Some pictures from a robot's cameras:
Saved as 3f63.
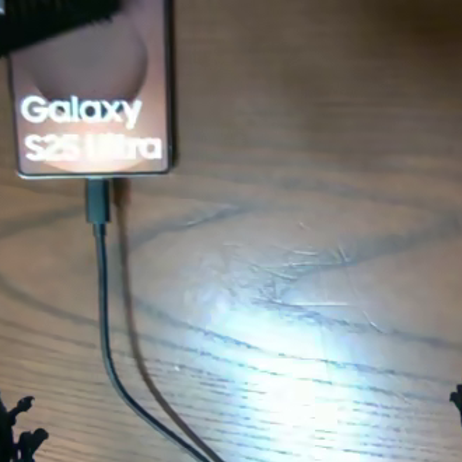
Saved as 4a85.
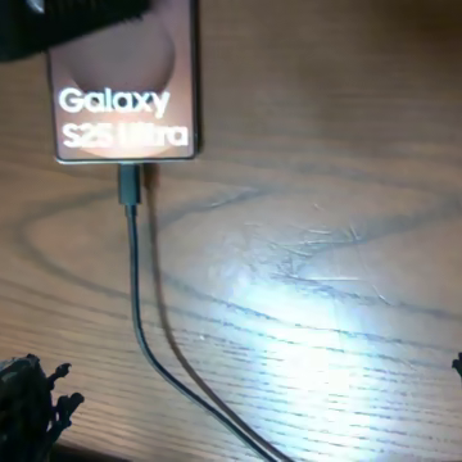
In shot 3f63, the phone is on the left.
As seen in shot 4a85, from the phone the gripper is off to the right.
